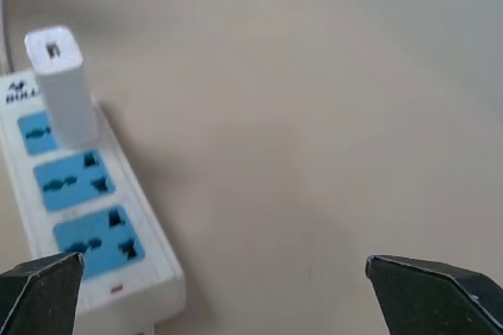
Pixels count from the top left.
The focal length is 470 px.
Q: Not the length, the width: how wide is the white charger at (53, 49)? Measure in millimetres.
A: 21 millimetres
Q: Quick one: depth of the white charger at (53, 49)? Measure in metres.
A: 0.216 metres
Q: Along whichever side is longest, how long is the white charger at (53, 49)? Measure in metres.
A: 0.056 metres
